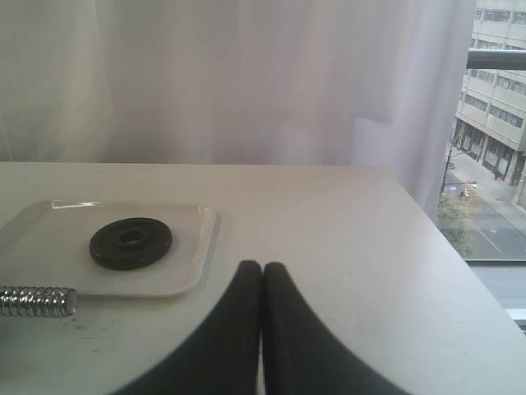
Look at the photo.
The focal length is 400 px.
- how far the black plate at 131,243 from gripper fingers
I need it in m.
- 0.40 meters
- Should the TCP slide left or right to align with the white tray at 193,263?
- left
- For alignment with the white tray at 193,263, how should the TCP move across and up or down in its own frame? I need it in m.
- left by 0.08 meters; down by 0.18 meters
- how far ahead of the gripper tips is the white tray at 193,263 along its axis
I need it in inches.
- 12 inches
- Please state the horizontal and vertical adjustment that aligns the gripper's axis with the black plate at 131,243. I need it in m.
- left by 0.15 meters; down by 0.17 meters
